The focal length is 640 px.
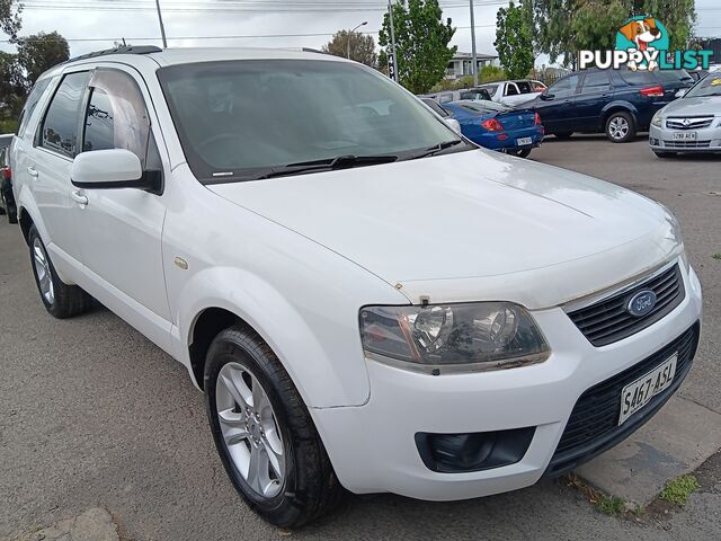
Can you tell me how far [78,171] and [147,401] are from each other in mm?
1391

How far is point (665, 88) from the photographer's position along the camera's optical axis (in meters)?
13.4

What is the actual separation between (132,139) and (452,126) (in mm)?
1777

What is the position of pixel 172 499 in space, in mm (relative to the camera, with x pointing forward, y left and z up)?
(2611, 771, -942)

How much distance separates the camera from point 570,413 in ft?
6.26

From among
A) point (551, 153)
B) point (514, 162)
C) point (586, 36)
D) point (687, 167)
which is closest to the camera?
point (514, 162)

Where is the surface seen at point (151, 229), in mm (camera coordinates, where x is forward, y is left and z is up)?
(2727, 897, 176)

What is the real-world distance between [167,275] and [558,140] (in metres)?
14.9

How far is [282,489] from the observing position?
2.25 meters

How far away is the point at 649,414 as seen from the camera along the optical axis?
229 cm

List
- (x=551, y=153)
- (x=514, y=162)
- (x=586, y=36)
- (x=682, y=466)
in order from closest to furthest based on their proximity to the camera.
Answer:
1. (x=682, y=466)
2. (x=514, y=162)
3. (x=551, y=153)
4. (x=586, y=36)

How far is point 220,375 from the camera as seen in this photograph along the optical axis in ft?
8.07

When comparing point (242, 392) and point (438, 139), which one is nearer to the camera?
point (242, 392)

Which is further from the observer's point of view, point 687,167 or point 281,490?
point 687,167

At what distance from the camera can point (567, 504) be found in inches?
96.5

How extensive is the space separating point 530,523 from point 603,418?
56 centimetres

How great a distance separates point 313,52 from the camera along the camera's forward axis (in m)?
3.79

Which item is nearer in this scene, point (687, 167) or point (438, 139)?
point (438, 139)

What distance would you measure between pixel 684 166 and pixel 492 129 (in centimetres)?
312

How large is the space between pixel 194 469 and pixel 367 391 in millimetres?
1325

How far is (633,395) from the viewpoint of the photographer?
2.14 metres

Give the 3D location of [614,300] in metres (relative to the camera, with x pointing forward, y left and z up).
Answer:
(2.04, -0.81, -0.10)

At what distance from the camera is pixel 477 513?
2.42 meters
